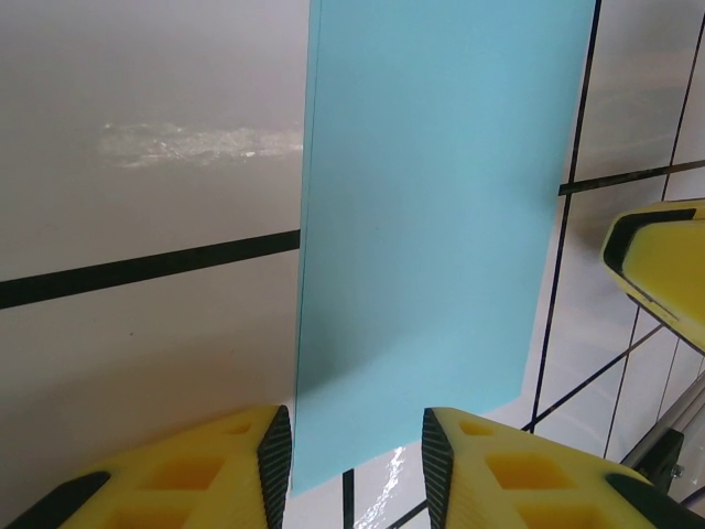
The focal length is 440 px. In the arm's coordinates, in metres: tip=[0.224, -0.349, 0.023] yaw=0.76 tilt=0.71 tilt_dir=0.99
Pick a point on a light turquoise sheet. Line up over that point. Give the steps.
Light turquoise sheet: pixel (442, 99)
Where the gripper would land: (318, 396)
Error right in the picture ~ 0.038 m
Error up in the picture ~ 0.067 m
Picture right, in the arm's axes = (cos(yaw), sin(yaw)) = (cos(0.76), sin(0.76)) = (0.725, 0.689)
Picture up, in the arm's axes = (-sin(yaw), cos(yaw)) = (-0.689, 0.725)
Move = error right * picture right + error up * picture up = 0.038 * (0.725, 0.689) + 0.067 * (-0.689, 0.725) = (-0.019, 0.075) m
Goal = tip + move = (0.224, -0.349) + (-0.019, 0.075) = (0.205, -0.274) m
Distance to move = sqrt((-0.019)**2 + 0.075**2) = 0.077 m
Lined up before moving (within 0.02 m)? 0.077 >= 0.02, so no
